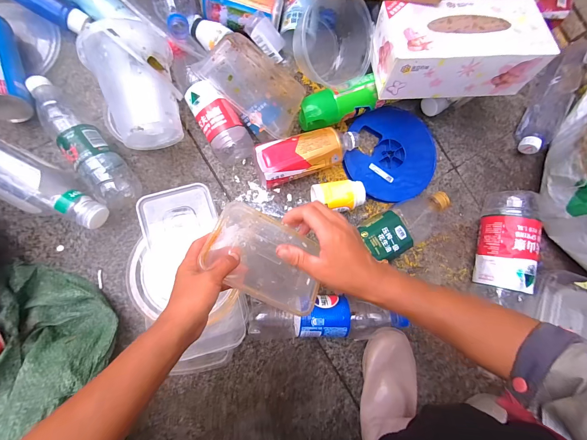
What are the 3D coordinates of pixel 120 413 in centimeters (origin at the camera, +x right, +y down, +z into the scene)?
(-13.4, 15.1, 21.2)

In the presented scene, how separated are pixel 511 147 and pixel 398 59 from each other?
35.8 cm

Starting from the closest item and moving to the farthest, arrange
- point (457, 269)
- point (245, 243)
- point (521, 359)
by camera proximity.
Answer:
point (521, 359) → point (245, 243) → point (457, 269)

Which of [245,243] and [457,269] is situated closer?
[245,243]

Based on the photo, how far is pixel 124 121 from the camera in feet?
1.307

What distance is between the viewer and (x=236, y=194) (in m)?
0.479

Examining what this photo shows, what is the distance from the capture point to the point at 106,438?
0.661ft

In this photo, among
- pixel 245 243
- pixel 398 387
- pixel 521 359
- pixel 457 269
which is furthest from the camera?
pixel 457 269

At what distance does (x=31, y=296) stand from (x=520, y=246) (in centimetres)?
77.9

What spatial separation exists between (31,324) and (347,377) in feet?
1.633

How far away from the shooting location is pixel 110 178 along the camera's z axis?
414 mm

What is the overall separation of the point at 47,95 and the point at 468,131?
0.742 m

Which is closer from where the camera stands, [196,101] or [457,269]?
[196,101]

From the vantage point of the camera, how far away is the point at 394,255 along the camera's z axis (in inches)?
17.12

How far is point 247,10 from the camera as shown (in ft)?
1.465

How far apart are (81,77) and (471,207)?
0.752 metres

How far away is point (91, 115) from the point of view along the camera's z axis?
18.10 inches

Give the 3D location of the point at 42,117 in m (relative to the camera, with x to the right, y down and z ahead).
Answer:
(-0.380, -0.155, 0.414)

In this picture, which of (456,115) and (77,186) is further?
(456,115)

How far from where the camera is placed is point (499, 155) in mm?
553

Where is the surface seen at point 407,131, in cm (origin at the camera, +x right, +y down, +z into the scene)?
(21.6, -16.9, 51.6)

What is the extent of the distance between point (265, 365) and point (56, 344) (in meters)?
0.308

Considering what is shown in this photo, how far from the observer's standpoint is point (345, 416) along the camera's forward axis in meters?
0.465
